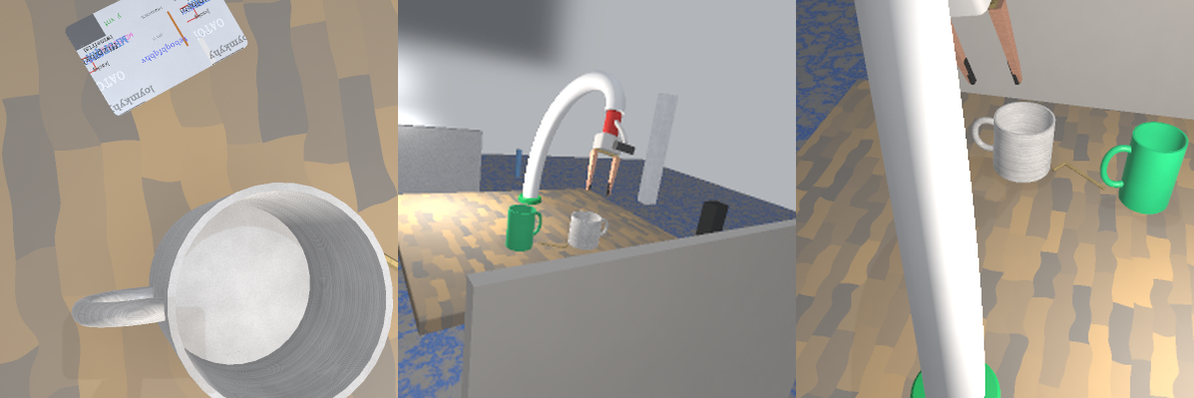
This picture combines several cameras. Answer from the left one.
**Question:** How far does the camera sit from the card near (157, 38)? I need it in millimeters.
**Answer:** 296 mm.

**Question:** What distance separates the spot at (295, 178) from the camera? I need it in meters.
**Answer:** 0.304 m.

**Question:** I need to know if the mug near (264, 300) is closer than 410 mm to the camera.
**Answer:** Yes.

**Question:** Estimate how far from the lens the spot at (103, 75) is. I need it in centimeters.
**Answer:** 28.9 cm.

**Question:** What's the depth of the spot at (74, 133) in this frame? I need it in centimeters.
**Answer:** 28.5 cm.

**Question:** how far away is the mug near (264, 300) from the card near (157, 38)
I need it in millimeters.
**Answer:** 154 mm.

